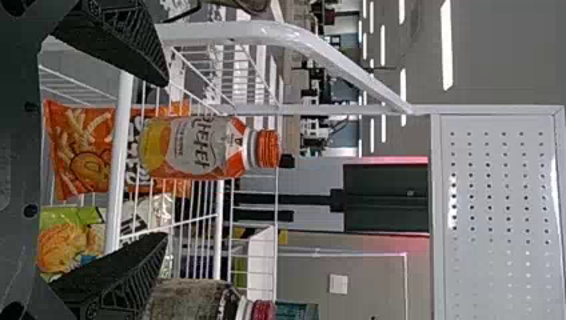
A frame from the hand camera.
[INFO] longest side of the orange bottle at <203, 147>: 13.0 cm
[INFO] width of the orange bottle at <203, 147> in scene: 5.9 cm
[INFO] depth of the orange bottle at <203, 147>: 25.8 cm
